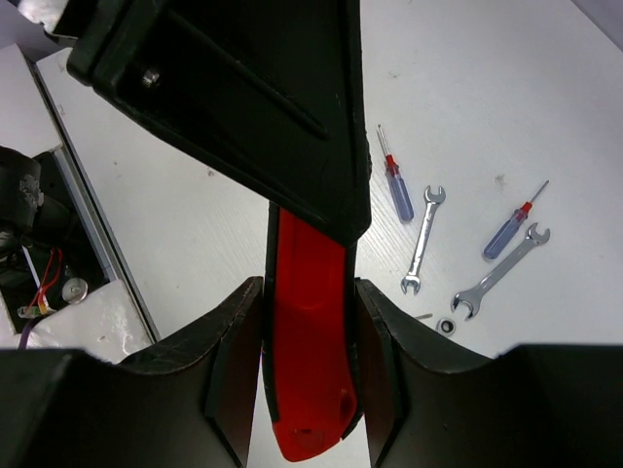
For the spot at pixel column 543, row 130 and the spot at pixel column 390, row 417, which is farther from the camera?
the spot at pixel column 543, row 130
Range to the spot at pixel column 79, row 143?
19.5 inches
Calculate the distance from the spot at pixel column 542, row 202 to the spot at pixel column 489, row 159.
3.1 inches
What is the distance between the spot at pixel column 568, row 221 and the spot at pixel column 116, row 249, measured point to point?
21.1 inches
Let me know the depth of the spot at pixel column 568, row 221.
17.6 inches
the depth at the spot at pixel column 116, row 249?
18.0 inches
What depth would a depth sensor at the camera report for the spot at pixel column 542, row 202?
17.8 inches
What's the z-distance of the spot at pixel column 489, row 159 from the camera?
18.5 inches
